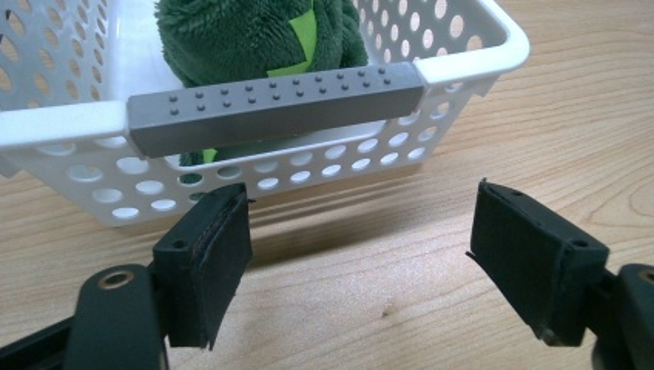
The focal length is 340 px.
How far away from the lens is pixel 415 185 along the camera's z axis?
6.70 inches

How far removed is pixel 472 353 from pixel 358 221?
7.0 centimetres

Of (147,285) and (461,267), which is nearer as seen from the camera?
(147,285)

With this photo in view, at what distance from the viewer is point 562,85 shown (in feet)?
0.724

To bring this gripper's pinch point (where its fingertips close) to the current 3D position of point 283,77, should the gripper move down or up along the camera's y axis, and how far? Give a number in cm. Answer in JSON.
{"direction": "up", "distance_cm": 3.7}

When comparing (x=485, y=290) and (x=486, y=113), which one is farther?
(x=486, y=113)

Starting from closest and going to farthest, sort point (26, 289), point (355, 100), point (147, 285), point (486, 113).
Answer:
1. point (147, 285)
2. point (355, 100)
3. point (26, 289)
4. point (486, 113)

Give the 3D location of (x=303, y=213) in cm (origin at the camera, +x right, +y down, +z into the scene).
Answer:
(-1.1, 1.3, 15.7)

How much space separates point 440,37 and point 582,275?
11.8 cm

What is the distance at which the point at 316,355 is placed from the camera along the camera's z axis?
0.126 metres

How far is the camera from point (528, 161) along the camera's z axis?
0.603 ft

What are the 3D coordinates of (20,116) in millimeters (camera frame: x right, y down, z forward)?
(-75, -17, 81)

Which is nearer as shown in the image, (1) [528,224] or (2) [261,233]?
(1) [528,224]

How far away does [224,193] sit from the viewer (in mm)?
91

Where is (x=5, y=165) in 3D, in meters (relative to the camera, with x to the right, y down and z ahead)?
(-0.087, -0.005, 0.089)

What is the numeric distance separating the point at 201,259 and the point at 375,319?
0.089 meters

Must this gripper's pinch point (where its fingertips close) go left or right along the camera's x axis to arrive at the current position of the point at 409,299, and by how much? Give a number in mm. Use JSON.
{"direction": "right", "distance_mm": 25}

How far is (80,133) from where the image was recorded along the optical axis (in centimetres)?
8.1

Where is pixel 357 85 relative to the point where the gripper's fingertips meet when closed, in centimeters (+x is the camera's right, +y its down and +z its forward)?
(-0.1, -3.5, -1.9)

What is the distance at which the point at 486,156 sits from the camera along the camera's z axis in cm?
18.3

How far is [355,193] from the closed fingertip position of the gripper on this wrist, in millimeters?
52

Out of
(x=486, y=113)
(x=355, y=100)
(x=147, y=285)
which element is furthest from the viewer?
(x=486, y=113)

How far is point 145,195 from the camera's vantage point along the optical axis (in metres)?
0.125

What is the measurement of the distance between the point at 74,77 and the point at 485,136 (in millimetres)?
207

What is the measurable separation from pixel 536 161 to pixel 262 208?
0.492 feet

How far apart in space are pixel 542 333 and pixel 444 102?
3.33 inches

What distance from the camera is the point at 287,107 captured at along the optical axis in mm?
89
